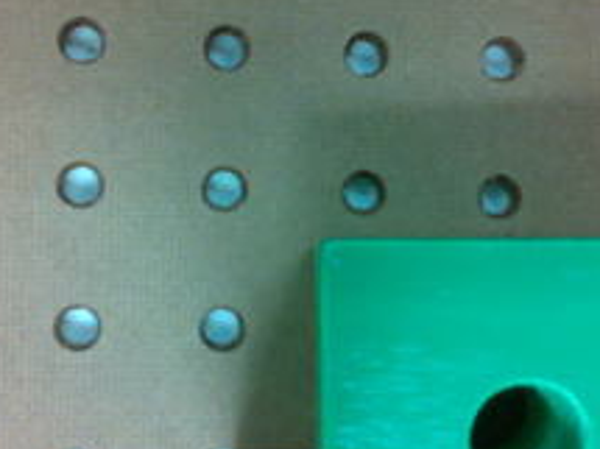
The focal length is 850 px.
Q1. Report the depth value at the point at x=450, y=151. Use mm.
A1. approx. 159 mm

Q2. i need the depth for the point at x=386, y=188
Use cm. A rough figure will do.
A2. approx. 16 cm

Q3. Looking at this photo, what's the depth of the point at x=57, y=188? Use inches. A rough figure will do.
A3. approx. 6 in

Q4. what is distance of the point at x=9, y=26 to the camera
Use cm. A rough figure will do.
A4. approx. 15 cm

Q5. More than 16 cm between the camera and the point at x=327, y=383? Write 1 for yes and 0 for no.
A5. 0

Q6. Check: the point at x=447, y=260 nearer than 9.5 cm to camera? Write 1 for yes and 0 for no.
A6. 0

